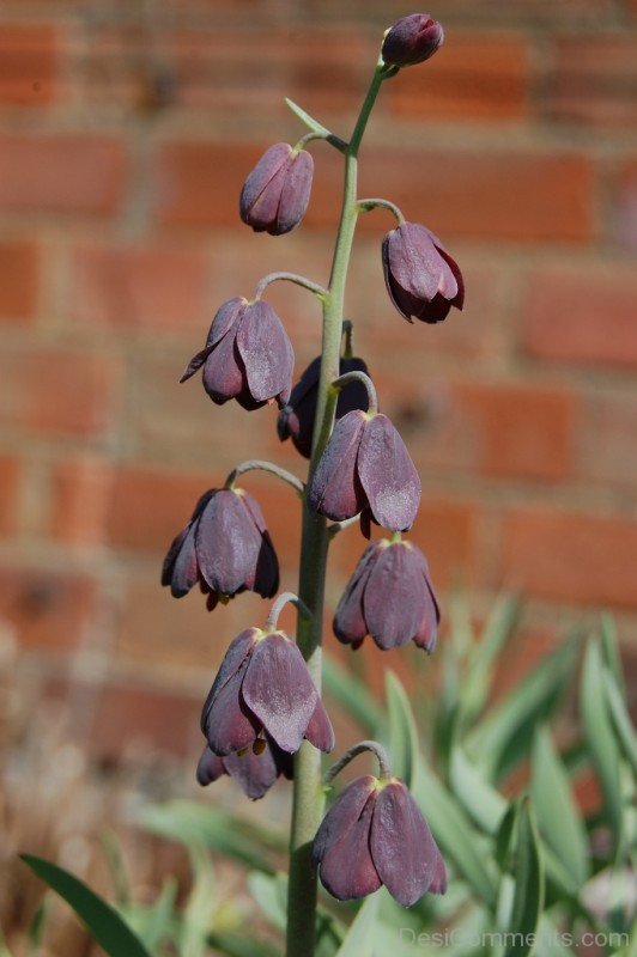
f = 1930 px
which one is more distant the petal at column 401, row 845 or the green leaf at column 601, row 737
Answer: Probably the green leaf.
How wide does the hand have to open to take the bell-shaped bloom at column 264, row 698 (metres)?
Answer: I'd put it at 0.022 m.
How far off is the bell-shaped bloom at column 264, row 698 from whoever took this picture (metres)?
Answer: About 0.318 m from the camera.
